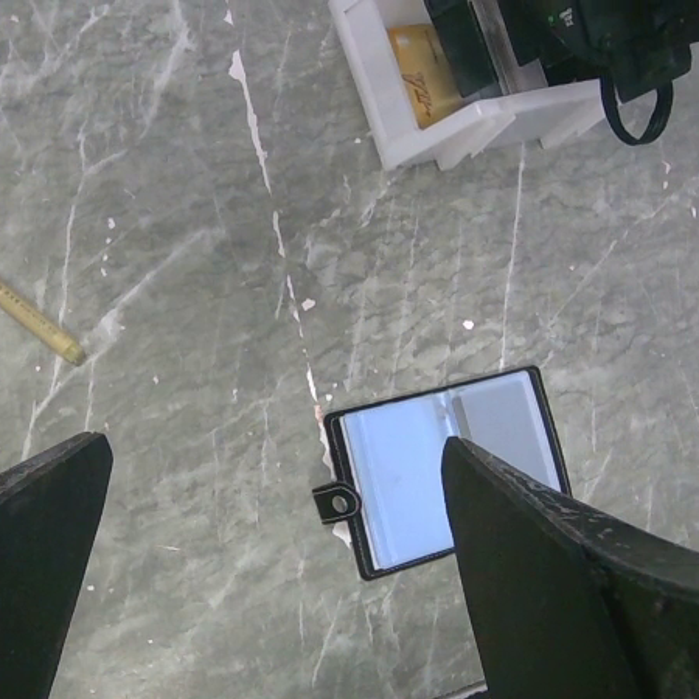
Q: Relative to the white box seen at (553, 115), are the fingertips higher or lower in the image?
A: lower
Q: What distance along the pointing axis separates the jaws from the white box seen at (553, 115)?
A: approx. 312 mm
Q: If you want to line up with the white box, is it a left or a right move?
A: right
